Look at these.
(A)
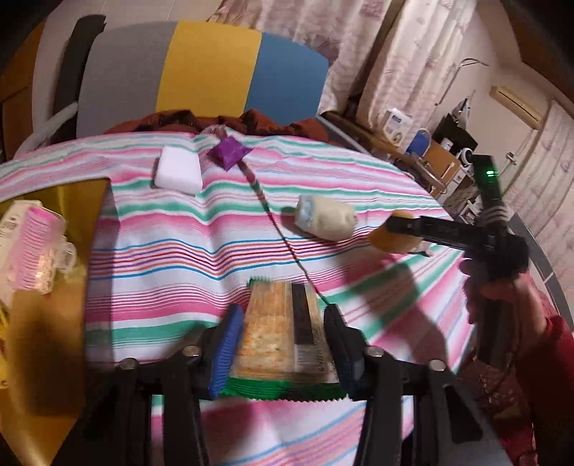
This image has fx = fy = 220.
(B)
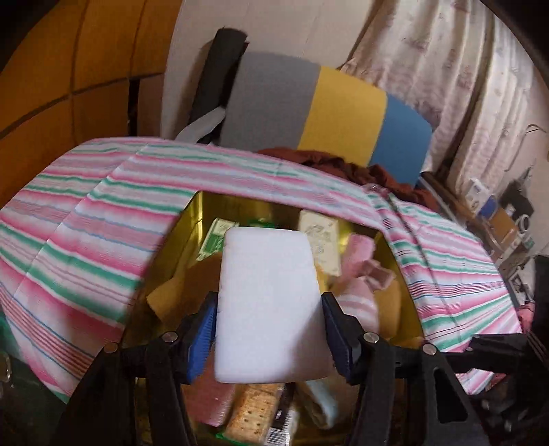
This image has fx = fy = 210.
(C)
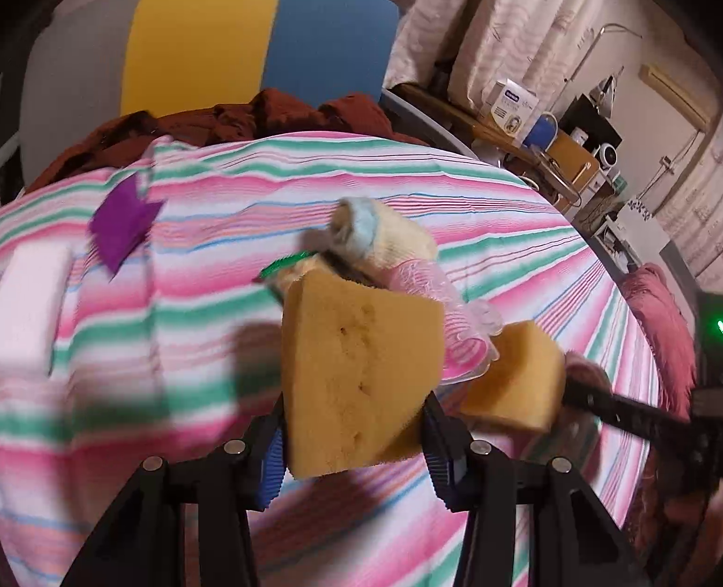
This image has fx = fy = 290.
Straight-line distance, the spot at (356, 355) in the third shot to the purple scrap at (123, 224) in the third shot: 15.7cm.
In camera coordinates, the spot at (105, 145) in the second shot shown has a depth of 39.2cm.
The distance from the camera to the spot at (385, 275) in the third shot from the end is 25.6cm.
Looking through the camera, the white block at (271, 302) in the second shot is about 10.5cm away.
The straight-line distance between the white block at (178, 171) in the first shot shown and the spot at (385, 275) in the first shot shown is 28.1cm.
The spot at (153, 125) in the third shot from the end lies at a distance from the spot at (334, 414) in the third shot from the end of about 70.1cm.
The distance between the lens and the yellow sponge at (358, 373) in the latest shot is 9.5cm.
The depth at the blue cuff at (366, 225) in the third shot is 16.6cm.
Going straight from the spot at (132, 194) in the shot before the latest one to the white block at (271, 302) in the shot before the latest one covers 31.4cm.
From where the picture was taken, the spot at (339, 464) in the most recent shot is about 8.7cm away.
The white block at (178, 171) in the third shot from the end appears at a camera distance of 22.6cm.
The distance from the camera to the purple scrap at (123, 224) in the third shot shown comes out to 12.4cm.
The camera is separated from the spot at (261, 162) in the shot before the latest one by 45.8cm.
